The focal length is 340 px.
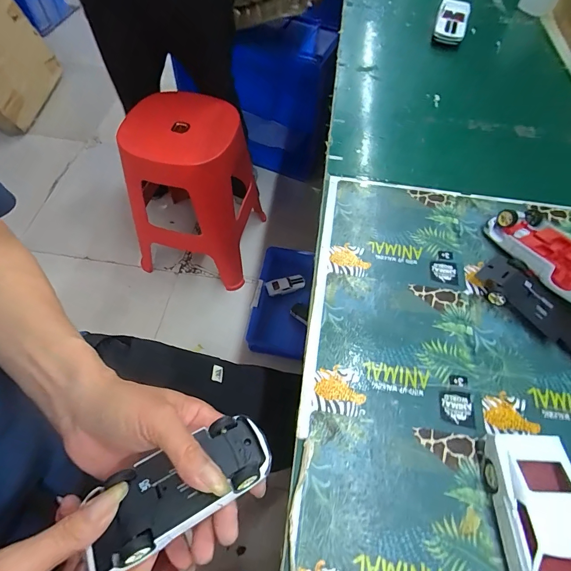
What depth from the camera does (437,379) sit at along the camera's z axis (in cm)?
30.4

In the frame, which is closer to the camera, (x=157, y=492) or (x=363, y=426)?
(x=157, y=492)

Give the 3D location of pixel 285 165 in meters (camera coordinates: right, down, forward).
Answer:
(0.001, -0.591, 1.685)

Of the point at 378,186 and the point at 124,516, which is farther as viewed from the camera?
the point at 378,186

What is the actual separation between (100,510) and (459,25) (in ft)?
2.604

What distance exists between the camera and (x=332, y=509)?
0.251m

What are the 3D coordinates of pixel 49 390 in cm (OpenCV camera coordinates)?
(-18.3, 8.1, 26.6)

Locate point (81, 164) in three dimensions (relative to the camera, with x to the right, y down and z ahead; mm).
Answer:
(-928, -552, 1564)

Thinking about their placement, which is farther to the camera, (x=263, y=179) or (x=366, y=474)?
(x=263, y=179)

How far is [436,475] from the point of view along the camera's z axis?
266 millimetres

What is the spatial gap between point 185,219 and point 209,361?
1036mm

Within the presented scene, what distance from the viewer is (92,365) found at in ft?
0.906

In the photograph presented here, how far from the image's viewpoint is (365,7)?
67.5cm

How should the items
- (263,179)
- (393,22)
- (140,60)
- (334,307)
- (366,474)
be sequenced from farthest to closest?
(263,179) > (140,60) > (393,22) > (334,307) > (366,474)

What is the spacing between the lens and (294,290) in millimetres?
1171

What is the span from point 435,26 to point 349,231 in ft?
1.506

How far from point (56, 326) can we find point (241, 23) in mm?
1017

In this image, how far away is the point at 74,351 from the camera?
0.282m

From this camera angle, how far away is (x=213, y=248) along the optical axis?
105.8 centimetres

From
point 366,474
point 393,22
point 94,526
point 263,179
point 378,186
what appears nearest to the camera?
point 94,526

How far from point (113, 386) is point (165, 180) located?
722 mm

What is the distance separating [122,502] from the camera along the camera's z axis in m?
0.229

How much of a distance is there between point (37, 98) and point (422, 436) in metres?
2.151
